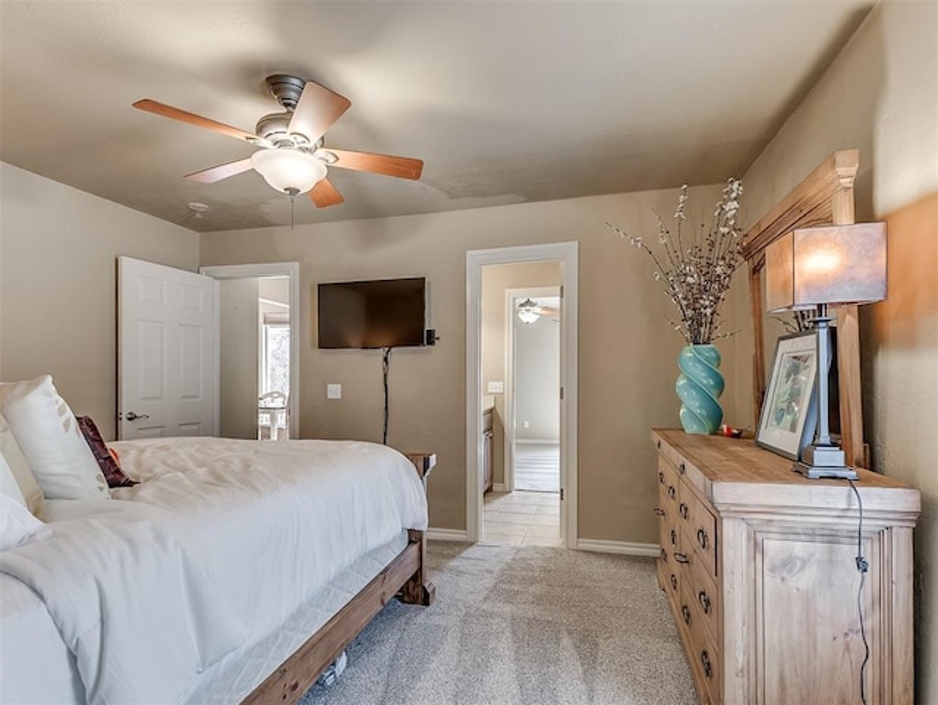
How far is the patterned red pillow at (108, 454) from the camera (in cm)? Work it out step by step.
Edge pixels: (75, 417), (127, 487)
Actual size ≈ 30.1 cm
Size in pixels = sqrt((127 - 75)^2 + (487 - 417)^2) = 87 px
Focal length ≈ 500 px
Depth = focal length * actual size / size in pixels = 500 * 30.1 / 87 = 173.0 cm
